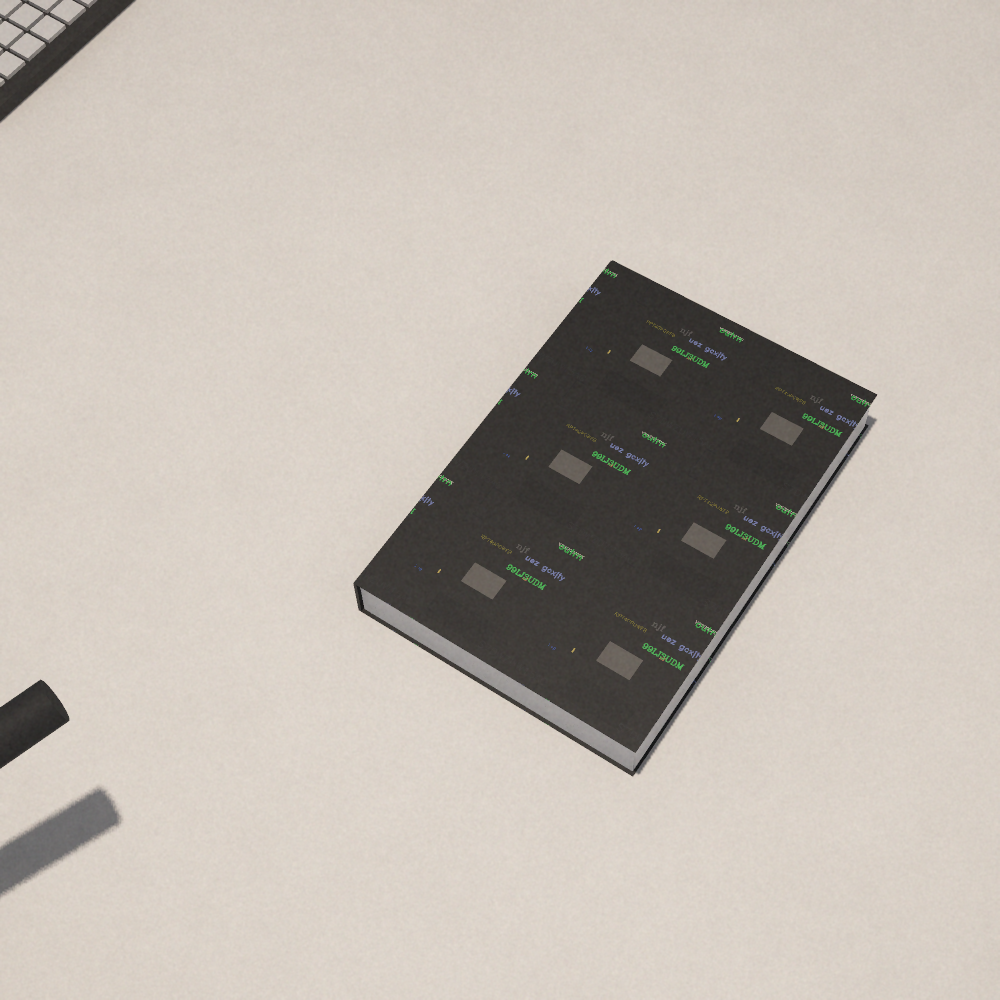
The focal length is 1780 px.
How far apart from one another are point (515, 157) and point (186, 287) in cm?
21.8

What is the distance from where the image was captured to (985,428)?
39.15 inches

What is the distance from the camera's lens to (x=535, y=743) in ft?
2.97

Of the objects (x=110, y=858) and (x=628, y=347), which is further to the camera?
(x=628, y=347)

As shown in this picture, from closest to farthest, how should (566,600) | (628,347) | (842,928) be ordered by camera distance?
(842,928) < (566,600) < (628,347)

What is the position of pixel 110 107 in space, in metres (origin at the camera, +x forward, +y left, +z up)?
(1.131, 0.247, 0.249)

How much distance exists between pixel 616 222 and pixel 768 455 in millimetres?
203

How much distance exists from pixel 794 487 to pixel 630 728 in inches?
6.46

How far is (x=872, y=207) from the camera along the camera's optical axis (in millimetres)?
1076

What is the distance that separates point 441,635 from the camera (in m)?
0.90

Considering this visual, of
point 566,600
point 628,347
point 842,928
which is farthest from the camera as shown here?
point 628,347

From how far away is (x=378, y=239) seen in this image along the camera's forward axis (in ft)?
3.52

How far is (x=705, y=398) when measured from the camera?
971 mm

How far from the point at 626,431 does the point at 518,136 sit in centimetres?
24.8

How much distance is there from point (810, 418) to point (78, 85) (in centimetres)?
52.2

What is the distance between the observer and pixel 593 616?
2.969 feet

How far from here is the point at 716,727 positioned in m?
0.91

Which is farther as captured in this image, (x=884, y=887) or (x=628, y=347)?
(x=628, y=347)

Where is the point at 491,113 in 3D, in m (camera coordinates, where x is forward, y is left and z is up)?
(1.121, 0.005, 0.243)

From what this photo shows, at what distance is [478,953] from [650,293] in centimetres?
38.0

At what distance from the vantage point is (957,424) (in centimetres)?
99.6

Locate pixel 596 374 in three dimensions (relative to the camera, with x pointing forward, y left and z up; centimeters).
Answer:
(98.0, -5.3, 6.9)
